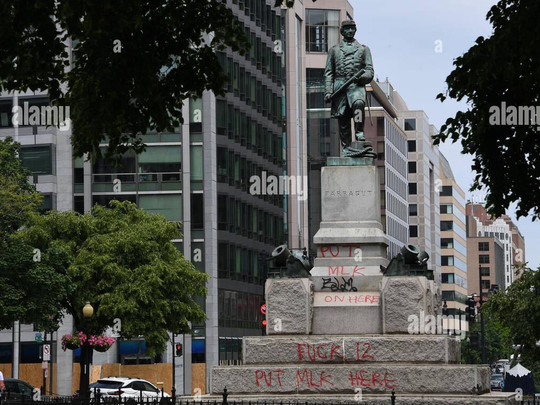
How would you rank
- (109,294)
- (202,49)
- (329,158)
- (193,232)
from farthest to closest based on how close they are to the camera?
(193,232) → (109,294) → (329,158) → (202,49)

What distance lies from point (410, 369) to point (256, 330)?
6071cm

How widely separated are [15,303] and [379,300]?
82.2ft

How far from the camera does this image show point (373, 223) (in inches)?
860

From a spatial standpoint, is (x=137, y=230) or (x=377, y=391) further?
(x=137, y=230)

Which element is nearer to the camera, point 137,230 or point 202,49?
point 202,49

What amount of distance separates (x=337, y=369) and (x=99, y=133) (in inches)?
234

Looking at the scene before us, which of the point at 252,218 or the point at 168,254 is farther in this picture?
the point at 252,218

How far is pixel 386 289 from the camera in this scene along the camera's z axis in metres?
20.3

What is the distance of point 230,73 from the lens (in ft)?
234

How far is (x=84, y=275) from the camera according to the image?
169 feet

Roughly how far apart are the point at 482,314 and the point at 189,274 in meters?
15.4

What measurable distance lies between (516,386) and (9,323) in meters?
22.3

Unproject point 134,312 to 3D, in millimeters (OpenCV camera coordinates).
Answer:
(-6225, 5067, 51762)

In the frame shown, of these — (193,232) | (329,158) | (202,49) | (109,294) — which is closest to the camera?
(202,49)

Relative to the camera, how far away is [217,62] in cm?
1889

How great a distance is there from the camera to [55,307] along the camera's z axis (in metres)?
45.2

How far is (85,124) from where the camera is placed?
18205 mm

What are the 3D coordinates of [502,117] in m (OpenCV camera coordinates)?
(4.12, -1.52, 19.93)

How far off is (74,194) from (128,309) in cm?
2282

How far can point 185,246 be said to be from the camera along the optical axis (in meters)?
71.5

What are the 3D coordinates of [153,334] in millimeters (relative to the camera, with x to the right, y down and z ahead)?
(-5443, 6144, 52529)

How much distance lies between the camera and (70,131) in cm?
7232
